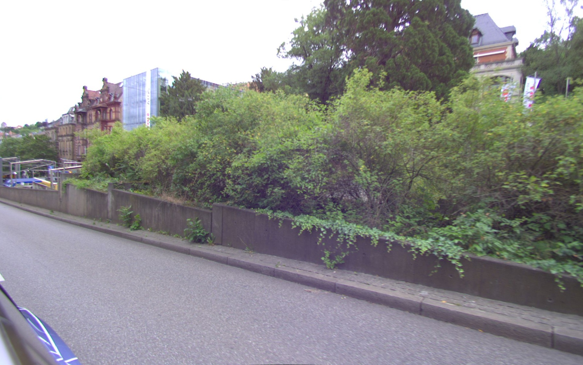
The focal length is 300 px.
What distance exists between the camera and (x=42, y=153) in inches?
3128

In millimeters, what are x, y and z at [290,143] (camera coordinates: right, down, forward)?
(72, -750, 6093)

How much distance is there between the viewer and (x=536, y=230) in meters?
3.75

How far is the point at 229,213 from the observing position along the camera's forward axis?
6.33 meters

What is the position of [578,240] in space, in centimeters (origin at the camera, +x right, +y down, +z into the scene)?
(354, 70, 368)

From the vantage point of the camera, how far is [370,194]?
6.29 m

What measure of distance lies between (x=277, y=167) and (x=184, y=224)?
3.07 meters

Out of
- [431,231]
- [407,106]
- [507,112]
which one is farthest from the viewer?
[407,106]

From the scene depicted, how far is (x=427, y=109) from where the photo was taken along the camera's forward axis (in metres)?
5.83

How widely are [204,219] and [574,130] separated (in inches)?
251

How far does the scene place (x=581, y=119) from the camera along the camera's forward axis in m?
3.94

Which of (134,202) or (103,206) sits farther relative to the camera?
(103,206)

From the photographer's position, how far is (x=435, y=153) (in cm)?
482

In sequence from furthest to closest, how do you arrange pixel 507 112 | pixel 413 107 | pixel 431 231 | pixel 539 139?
1. pixel 413 107
2. pixel 431 231
3. pixel 507 112
4. pixel 539 139

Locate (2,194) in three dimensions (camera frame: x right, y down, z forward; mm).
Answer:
(-25613, 1137, 27251)

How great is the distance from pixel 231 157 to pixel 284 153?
159cm

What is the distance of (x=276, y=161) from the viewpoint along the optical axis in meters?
6.01

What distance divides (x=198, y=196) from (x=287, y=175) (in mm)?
3254

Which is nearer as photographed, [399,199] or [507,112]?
[507,112]

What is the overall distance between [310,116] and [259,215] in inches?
95.4

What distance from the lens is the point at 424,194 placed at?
5978 mm

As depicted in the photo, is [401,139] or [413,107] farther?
[413,107]

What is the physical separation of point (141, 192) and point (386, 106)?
8507 mm
